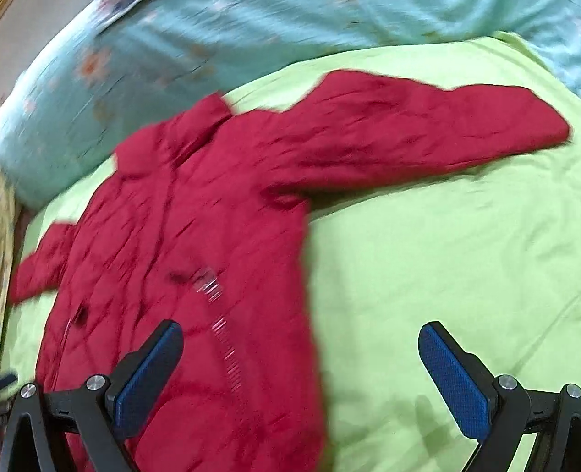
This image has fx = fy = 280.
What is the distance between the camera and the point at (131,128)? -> About 21.5 in.
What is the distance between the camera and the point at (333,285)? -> About 9.5 in.
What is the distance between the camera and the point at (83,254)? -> About 15.3 in.
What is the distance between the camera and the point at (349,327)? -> About 8.3 in.
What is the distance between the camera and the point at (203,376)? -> About 8.1 in.
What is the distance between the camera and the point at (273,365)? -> About 6.8 in.
